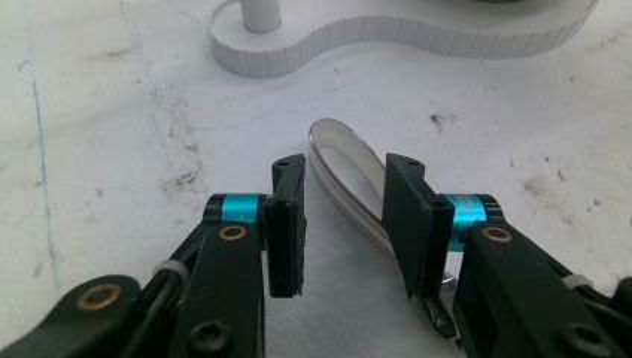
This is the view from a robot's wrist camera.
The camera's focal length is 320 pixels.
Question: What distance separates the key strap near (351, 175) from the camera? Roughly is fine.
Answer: roughly 0.13 m

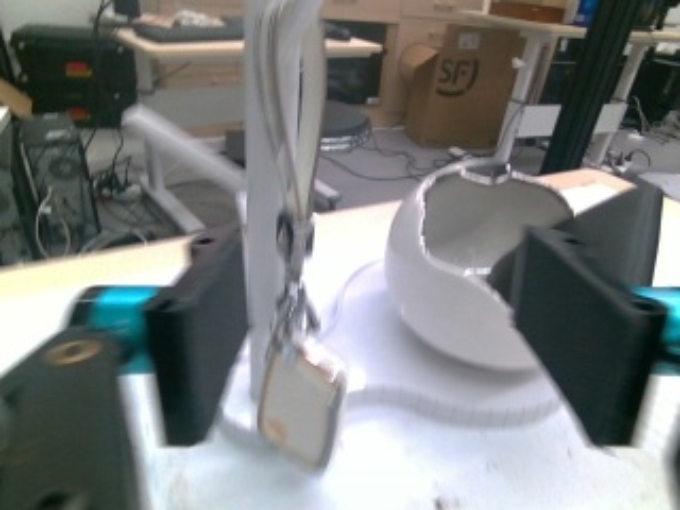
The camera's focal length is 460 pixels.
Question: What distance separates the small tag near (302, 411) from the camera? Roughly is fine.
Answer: roughly 0.19 m

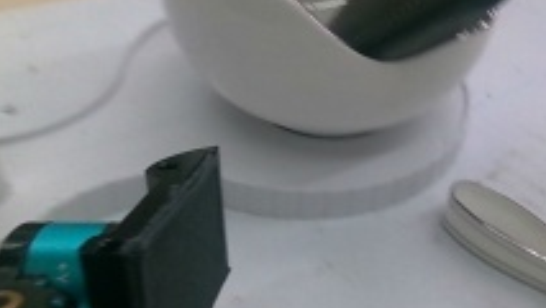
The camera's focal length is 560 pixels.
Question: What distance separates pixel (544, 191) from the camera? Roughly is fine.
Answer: roughly 0.24 m

